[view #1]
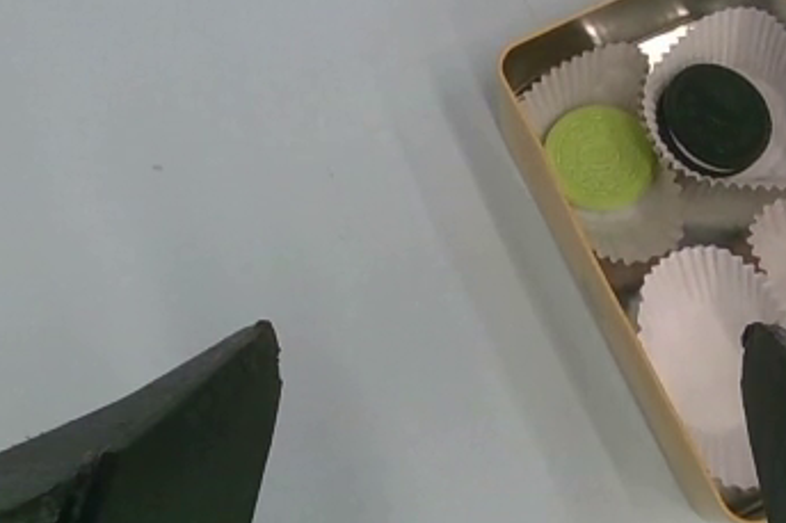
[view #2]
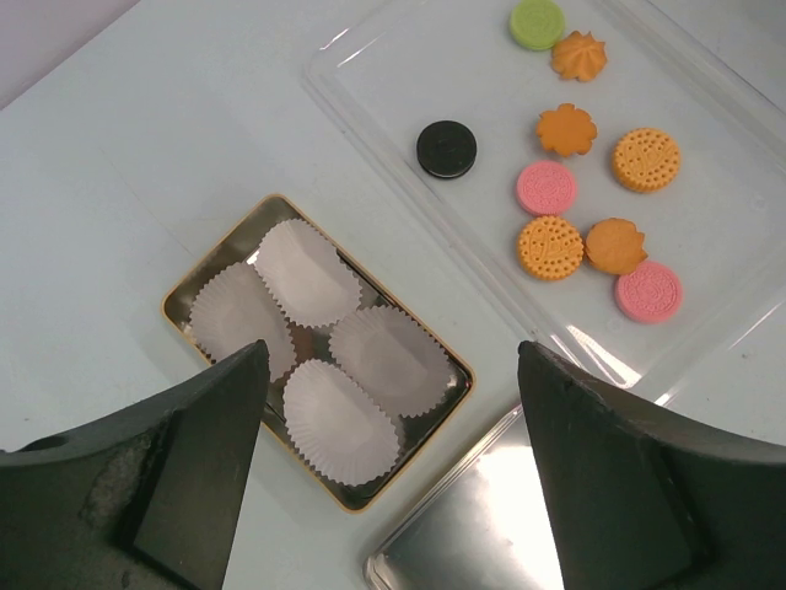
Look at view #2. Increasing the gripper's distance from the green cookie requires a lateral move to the left.
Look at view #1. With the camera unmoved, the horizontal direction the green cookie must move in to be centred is left.
